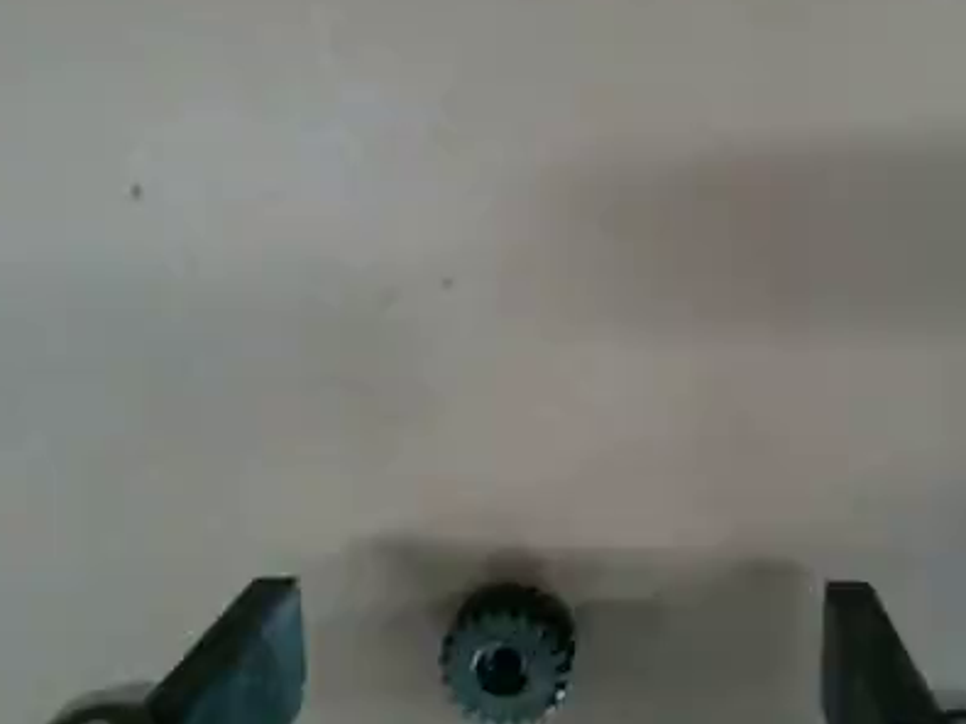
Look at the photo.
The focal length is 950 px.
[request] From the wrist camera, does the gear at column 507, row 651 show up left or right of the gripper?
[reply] Left
